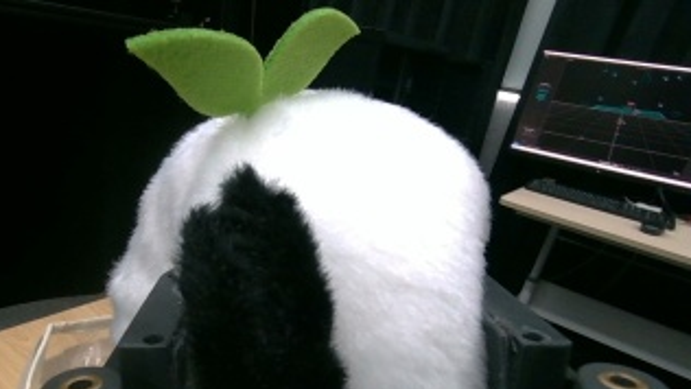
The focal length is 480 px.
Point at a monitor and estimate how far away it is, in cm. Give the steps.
Location: (639, 121)
Edge pixels: (622, 176), (635, 61)
Apparent span = sqrt((635 - 622)^2 + (176 - 61)^2) = 116 px
Real span ≈ 34.9 cm
Depth = focal length * real span / apparent span = 480 * 34.9 / 116 = 144.4 cm
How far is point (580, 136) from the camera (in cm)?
158.0
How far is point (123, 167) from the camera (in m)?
1.53
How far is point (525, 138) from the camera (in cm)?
168.5
